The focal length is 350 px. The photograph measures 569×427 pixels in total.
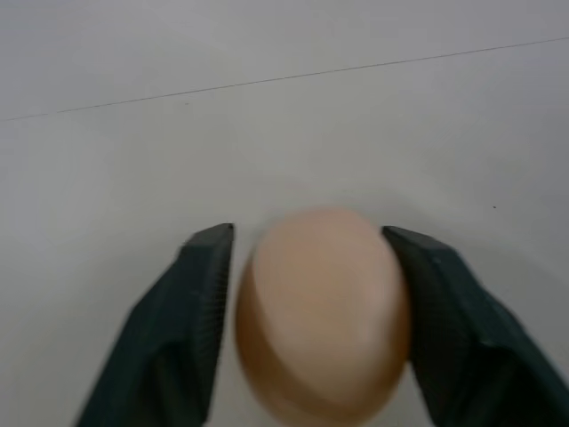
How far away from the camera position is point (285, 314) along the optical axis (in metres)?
0.071

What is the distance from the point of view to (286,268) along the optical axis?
0.077 metres

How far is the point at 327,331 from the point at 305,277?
12 millimetres

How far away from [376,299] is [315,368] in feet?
0.060

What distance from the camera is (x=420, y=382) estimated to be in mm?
70

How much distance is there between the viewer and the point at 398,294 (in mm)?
75

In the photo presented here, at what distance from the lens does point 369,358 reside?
6.7 cm

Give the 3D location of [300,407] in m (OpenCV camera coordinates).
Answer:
(0.003, 0.037, 0.068)

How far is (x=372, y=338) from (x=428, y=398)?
0.015m

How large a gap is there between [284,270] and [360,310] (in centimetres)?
1.8

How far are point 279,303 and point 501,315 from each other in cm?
4.1

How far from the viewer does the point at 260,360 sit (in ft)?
0.237

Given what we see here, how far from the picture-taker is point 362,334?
6.8cm

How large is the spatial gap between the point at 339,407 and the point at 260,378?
1.7 centimetres

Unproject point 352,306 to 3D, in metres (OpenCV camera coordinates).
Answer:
(0.014, 0.018, 0.070)

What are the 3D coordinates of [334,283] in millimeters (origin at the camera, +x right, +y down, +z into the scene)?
(10, 14, 73)

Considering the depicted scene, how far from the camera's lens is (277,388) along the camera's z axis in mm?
70

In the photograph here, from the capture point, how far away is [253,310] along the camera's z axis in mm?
76
